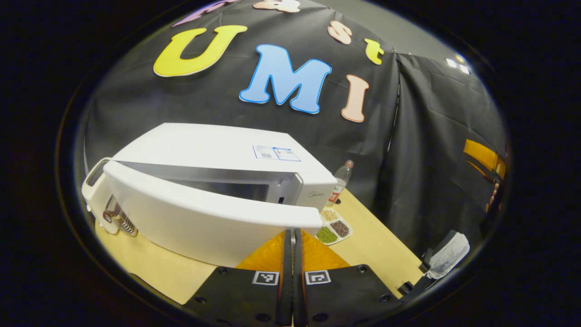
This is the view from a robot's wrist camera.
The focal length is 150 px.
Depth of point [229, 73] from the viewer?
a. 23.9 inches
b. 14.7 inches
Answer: b.
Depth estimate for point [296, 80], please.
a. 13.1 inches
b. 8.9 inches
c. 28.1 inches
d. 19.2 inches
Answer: d.
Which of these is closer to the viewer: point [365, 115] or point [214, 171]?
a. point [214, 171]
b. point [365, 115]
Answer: a.
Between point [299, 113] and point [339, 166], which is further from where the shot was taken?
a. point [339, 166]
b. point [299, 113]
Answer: a.
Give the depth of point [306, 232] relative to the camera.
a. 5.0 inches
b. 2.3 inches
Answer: a.
